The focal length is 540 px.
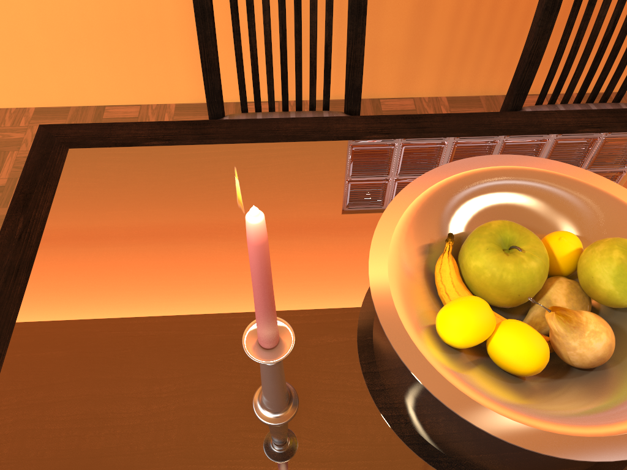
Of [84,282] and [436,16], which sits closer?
[84,282]

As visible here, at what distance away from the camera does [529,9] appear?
148 cm

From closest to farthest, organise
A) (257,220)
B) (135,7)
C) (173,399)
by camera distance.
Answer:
(257,220)
(173,399)
(135,7)

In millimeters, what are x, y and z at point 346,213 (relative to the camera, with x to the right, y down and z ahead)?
(40, -26, 660)

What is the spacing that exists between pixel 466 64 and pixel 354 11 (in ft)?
2.74

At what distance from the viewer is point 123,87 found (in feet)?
5.27

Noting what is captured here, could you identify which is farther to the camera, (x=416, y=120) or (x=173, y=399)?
(x=416, y=120)

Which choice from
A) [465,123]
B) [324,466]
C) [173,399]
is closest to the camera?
[324,466]

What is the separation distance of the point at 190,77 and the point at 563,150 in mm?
1161

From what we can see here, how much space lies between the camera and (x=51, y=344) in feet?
1.81

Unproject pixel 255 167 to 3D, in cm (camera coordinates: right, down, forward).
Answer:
(-8, -9, 71)

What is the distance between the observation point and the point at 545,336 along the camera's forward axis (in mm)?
528

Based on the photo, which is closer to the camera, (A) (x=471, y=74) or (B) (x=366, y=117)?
(B) (x=366, y=117)

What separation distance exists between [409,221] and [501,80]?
4.22ft

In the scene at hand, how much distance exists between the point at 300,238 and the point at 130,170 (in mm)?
246

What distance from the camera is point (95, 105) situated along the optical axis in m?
1.65

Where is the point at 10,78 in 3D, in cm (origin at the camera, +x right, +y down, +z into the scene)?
(-87, -45, 156)

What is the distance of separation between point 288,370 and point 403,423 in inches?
4.8

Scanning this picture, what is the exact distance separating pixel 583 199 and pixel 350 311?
282 mm

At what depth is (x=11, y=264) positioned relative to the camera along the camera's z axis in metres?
0.61

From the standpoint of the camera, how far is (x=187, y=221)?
65cm

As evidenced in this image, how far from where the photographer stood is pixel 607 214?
1.91 ft

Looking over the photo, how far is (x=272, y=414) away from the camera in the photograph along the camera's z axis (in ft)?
1.65
